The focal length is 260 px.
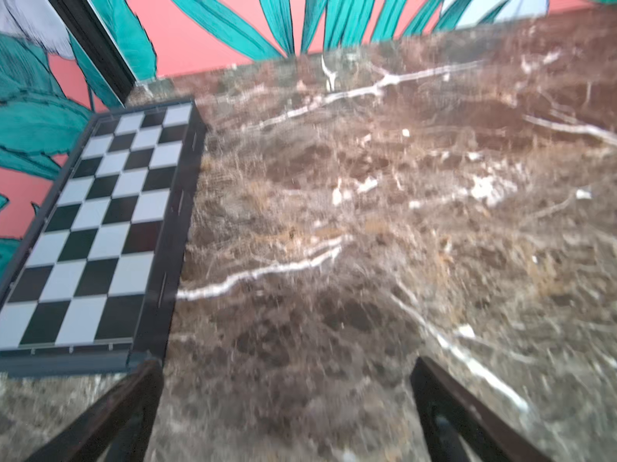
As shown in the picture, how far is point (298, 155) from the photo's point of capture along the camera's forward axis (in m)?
0.255

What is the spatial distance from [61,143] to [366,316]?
40.5cm

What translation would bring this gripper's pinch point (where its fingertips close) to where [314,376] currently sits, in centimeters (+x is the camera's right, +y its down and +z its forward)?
(1.2, 3.5, 6.7)

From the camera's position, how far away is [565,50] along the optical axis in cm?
29.1

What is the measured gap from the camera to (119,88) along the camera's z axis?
0.384 metres

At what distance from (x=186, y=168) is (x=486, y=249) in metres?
0.249

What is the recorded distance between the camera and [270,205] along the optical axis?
22.7 cm

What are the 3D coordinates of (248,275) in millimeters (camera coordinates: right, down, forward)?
(-47, 32, 198)

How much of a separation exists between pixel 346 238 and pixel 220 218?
11.1 cm

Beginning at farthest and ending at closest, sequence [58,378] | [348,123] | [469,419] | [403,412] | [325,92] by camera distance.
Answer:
[325,92]
[348,123]
[58,378]
[403,412]
[469,419]

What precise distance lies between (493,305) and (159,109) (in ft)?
1.095

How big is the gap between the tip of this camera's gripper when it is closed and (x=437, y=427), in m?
0.051

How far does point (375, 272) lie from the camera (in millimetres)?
191

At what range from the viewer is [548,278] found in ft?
0.591

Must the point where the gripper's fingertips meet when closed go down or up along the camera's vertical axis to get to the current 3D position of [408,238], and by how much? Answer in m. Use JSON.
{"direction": "up", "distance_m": 0.044}

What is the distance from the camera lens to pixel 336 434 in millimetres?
149

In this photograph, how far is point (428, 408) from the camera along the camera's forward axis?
0.092 meters

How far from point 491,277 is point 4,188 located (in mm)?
441

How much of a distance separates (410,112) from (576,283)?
18.1cm

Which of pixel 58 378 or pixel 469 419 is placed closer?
pixel 469 419

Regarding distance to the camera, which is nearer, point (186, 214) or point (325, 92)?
point (186, 214)

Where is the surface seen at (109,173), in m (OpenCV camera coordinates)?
(-0.184, -0.050, 0.225)

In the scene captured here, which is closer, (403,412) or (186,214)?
(403,412)

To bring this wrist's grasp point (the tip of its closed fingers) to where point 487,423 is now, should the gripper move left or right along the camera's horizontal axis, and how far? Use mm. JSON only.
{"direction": "right", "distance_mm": 53}

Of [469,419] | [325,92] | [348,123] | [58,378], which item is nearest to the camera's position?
[469,419]

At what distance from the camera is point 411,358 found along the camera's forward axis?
6.46 inches

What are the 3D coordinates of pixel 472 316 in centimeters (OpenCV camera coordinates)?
(10.0, 4.9, 17.2)
